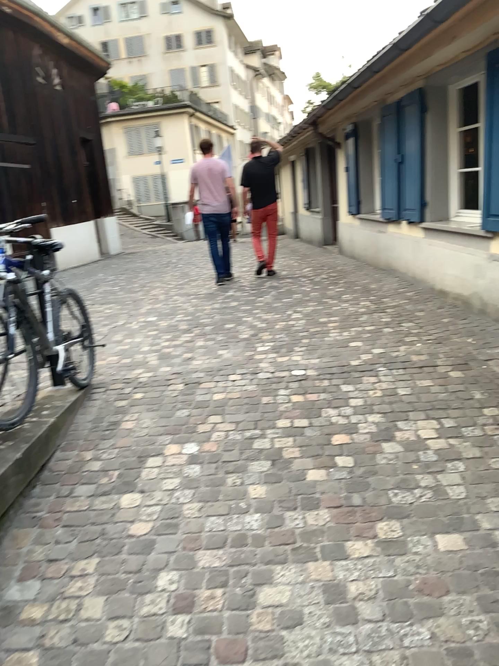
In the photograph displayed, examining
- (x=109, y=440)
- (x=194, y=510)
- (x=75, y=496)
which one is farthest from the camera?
(x=109, y=440)

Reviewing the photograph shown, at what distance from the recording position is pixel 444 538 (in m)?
2.03

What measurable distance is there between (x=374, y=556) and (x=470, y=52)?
3.87m

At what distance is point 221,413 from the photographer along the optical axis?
3162 mm

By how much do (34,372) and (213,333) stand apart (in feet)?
7.30

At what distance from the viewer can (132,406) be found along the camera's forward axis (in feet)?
11.1

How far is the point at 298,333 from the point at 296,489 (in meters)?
2.25

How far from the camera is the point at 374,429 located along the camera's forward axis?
9.34 ft

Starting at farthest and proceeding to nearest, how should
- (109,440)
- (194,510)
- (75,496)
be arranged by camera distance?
1. (109,440)
2. (75,496)
3. (194,510)

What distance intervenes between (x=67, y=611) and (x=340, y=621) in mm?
900

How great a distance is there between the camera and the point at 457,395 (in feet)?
10.2

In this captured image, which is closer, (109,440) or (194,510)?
(194,510)

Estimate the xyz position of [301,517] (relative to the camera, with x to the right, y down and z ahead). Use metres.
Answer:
(0.20, 0.75, 2.22)

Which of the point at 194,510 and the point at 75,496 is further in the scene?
the point at 75,496

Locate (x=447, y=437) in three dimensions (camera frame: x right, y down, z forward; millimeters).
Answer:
(952, 513, 2688)

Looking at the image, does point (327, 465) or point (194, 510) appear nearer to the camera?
point (194, 510)

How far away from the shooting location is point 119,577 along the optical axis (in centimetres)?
198

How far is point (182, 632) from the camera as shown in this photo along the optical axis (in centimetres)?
173

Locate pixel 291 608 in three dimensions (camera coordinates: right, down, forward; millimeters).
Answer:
(130, 890, 1780)

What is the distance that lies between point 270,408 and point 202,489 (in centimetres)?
82

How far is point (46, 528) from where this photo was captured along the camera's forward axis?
90.4 inches

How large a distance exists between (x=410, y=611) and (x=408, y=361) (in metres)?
2.14

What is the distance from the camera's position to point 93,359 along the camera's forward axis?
3.42 m
